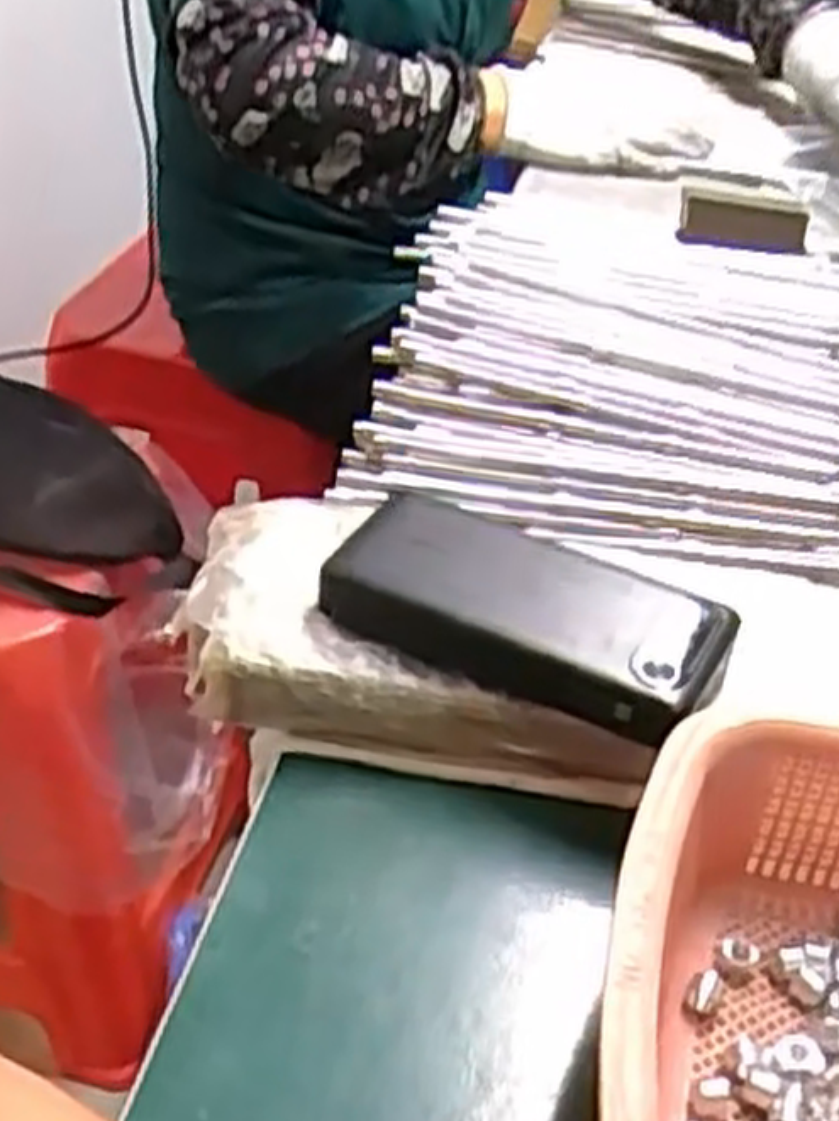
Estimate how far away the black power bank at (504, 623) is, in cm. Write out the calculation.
Edges: (335, 549), (720, 689)
Physical size ≈ 16.1 cm
Size in the image = √((720 - 335)² + (689 - 549)²) = 410 px
Focal length ≈ 1340 px
Depth = focal length · physical size / size in the image = 1340 · 16.1 / 410 = 52.6 cm
